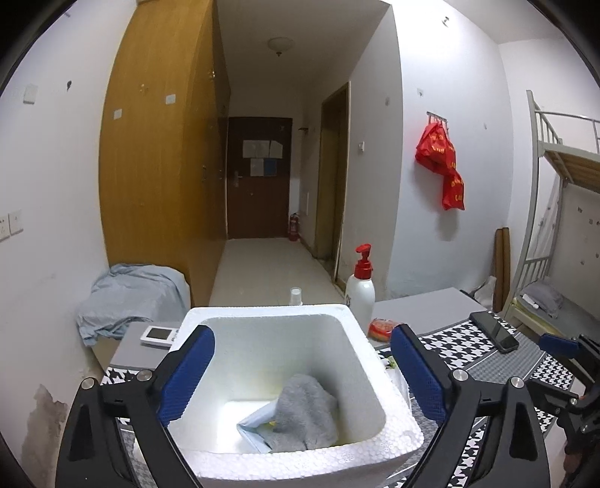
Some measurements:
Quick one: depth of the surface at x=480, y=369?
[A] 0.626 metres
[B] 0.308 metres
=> B
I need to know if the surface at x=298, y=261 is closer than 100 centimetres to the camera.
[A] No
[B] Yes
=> A
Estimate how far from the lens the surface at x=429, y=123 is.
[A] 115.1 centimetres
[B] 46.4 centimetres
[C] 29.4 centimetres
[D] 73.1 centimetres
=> A
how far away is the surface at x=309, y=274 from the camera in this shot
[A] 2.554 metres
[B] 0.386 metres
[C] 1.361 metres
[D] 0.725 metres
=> A
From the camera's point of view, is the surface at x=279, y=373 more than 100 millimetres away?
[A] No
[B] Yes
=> B
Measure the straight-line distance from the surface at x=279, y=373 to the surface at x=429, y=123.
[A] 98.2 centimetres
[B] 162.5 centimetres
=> B
